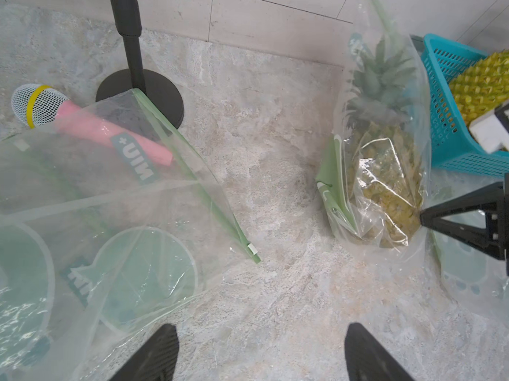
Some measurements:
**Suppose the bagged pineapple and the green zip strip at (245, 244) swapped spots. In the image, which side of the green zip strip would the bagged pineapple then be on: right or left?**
left

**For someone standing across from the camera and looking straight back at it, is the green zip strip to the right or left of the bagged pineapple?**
right

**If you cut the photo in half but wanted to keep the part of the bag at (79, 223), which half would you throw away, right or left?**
right

